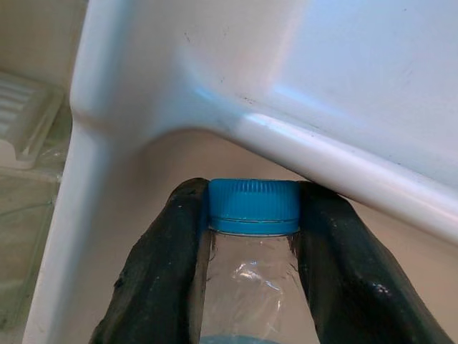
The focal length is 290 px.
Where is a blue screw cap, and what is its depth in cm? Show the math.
Location: (254, 208)
Opposite edges: (254, 179), (254, 235)
Size in the image = 235 - 179 = 56 px
Physical size ≈ 1.7 cm
Depth = focal length × physical size / size in the image = 290 × 1.7 / 56 = 8.8 cm
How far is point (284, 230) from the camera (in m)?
0.086
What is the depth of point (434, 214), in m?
0.062
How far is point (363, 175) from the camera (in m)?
0.063
